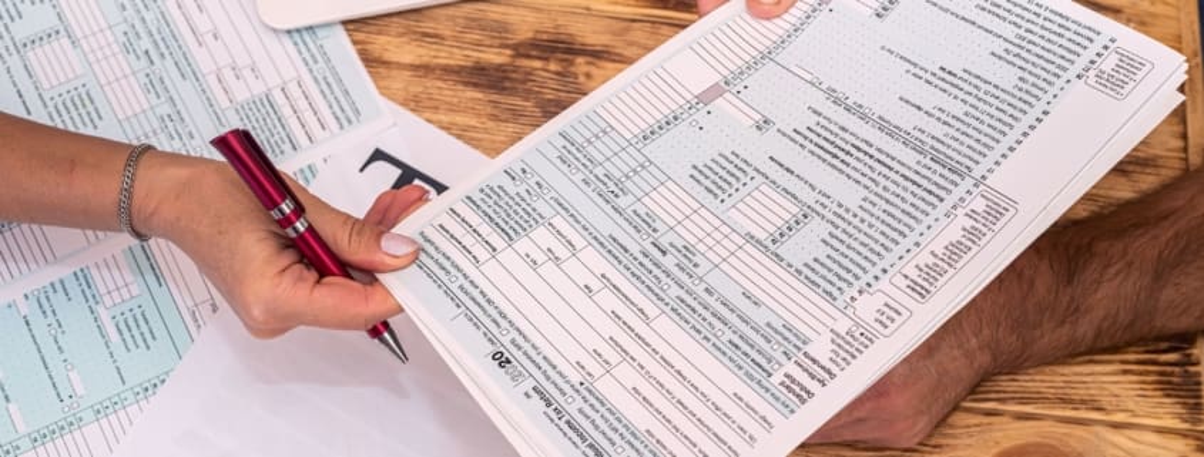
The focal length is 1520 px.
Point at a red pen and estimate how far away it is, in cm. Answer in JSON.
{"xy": [289, 217], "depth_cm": 71.9}
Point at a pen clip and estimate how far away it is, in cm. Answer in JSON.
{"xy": [268, 165], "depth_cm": 71.4}
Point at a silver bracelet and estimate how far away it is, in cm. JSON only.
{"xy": [130, 191], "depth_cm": 78.2}
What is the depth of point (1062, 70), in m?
0.77
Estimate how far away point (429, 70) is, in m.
0.88
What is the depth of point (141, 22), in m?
0.90
